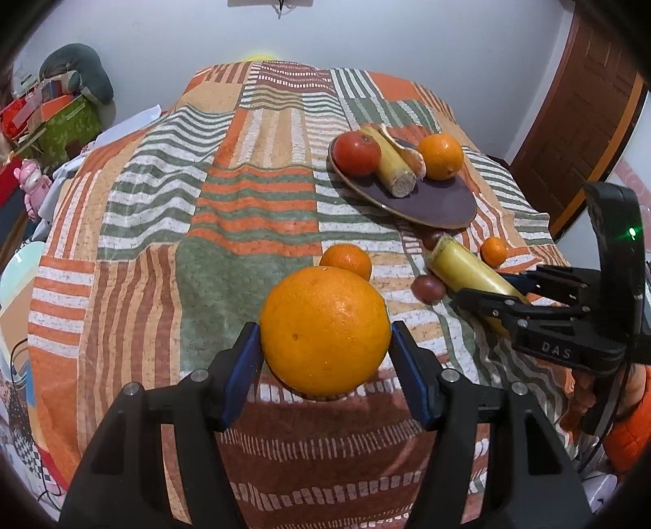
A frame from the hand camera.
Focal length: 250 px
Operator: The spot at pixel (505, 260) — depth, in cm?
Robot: ~25.2 centimeters
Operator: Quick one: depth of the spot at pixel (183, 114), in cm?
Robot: ~27.5 centimeters
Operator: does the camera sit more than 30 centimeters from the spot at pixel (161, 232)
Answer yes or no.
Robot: no
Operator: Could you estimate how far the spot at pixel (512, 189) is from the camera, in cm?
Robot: ~36.6 centimeters
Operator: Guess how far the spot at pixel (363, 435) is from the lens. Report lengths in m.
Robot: ~0.107 meters
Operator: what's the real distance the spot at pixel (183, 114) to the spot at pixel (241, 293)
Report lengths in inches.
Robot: ~12.0 inches
